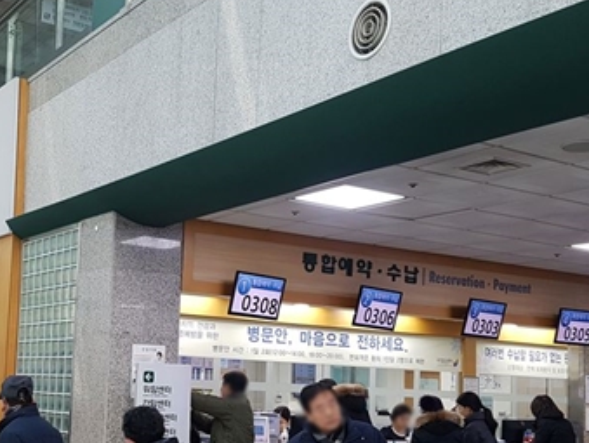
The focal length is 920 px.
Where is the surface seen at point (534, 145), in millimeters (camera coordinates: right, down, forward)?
(1280, -406, 5186)

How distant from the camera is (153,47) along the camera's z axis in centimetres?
599

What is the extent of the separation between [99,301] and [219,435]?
4.27 ft

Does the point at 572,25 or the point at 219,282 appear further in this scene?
the point at 219,282

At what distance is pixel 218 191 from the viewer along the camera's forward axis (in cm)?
591

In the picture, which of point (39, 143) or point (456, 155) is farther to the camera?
point (39, 143)

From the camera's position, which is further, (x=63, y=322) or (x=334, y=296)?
(x=334, y=296)

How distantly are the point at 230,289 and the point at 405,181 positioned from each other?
211 centimetres

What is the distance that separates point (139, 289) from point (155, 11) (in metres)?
1.99

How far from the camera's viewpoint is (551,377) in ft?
36.2

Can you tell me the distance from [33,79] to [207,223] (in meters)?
1.98

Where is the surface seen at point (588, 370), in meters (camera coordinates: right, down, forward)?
(3.12, 1.61, 10.22)

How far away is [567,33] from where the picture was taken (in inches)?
137

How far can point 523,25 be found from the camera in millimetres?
3505

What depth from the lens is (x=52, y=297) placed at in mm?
7324

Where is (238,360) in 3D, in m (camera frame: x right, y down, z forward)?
(-0.53, 1.32, 8.68)

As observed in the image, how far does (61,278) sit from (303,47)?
3.49m

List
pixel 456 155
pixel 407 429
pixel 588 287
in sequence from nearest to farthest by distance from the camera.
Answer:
pixel 456 155
pixel 407 429
pixel 588 287

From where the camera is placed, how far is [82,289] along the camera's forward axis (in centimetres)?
689

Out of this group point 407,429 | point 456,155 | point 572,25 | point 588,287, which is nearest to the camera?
point 572,25

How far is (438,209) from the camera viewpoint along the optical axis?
6.96 meters

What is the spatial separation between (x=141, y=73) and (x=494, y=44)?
302 centimetres

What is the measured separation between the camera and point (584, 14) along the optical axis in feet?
11.0
